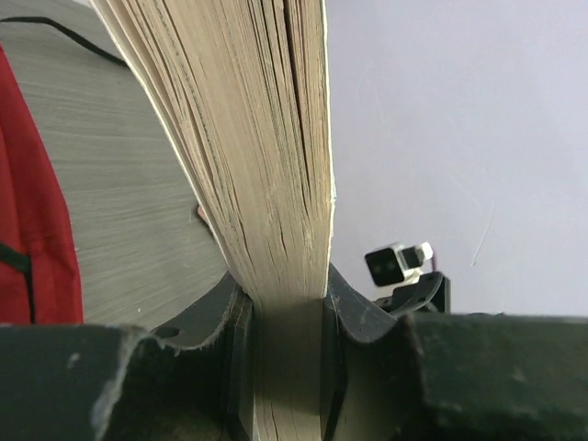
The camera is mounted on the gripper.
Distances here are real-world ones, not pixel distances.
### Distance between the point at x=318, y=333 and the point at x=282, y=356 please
The distance is about 1.2 centimeters.

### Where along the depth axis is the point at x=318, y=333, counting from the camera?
Its depth is about 9.9 centimeters.

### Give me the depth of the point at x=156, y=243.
Its depth is about 44.5 centimeters.

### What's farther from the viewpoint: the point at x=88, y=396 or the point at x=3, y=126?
The point at x=3, y=126 is more distant.

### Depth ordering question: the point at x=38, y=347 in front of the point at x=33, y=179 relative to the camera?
yes

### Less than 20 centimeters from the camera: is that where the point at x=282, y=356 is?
yes

